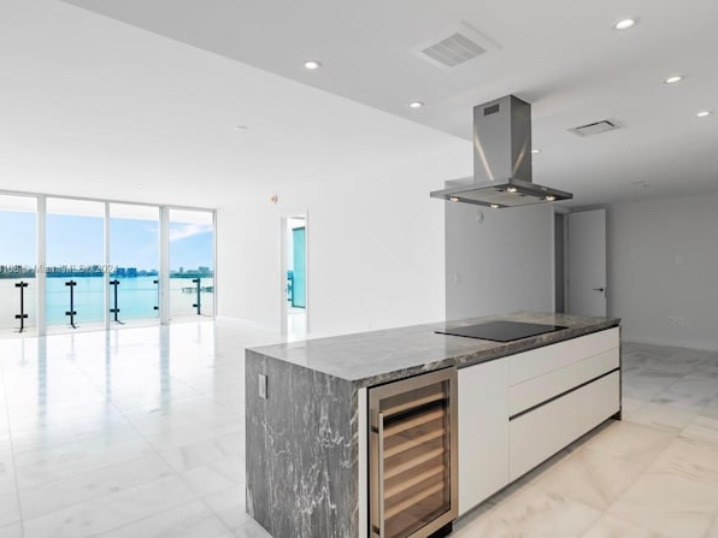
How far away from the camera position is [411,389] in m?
1.80

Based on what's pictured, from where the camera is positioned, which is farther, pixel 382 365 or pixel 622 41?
pixel 622 41

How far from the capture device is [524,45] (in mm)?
2270

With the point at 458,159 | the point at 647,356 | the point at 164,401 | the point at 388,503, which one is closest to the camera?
the point at 388,503

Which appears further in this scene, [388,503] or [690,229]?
[690,229]

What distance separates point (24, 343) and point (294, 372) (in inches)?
298

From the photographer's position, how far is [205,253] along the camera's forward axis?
33.9ft

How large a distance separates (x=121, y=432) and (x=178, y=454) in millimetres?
686

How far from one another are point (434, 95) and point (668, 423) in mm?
3177

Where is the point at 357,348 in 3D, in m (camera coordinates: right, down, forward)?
(-0.01, 0.40, 2.22)

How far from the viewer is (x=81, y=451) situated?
114 inches

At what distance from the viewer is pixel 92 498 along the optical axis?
232cm

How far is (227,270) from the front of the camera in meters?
9.87

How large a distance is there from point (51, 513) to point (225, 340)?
206 inches

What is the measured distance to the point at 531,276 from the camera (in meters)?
7.02

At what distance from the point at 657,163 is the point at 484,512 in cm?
441

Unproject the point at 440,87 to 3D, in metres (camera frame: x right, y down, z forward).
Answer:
(0.52, -1.16, 2.80)

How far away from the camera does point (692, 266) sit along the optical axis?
696 centimetres

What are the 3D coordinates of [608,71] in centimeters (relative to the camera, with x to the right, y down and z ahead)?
(147, -116, 260)

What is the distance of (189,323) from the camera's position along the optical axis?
32.0 feet

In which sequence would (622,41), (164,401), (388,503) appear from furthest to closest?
(164,401), (622,41), (388,503)

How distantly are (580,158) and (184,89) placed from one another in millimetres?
3887

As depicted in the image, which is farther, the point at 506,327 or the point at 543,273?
the point at 543,273
